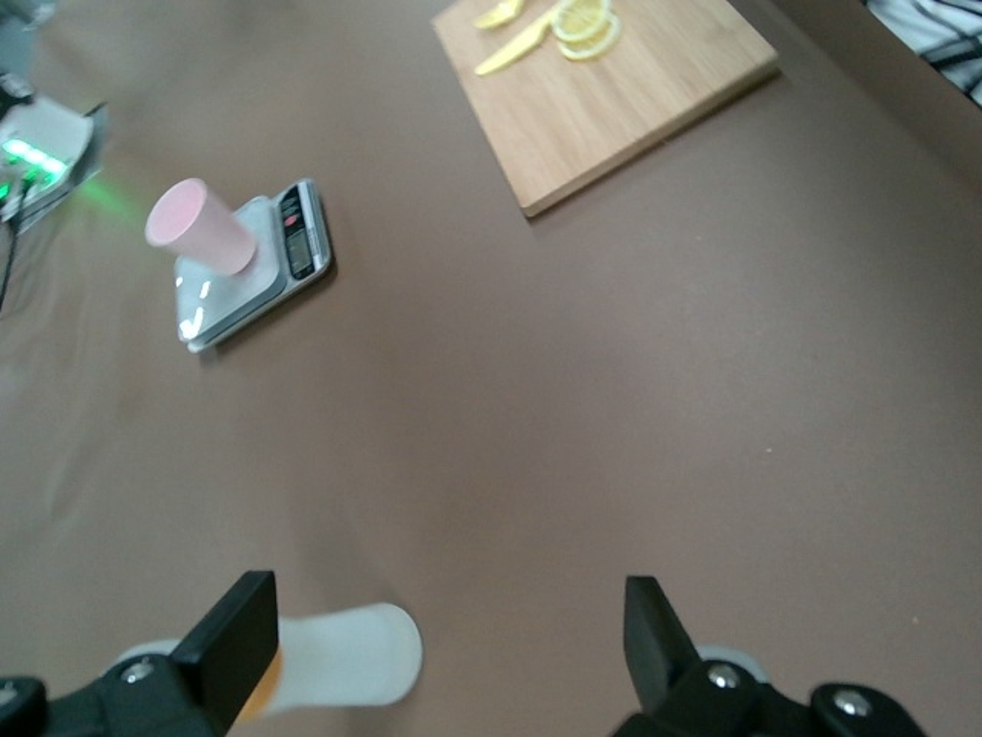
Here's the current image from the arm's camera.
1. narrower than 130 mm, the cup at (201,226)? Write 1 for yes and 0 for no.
1
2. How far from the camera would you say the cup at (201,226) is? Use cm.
57.7 cm.
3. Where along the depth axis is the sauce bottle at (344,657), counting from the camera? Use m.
0.380 m.
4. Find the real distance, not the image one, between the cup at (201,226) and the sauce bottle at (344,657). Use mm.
426 mm.
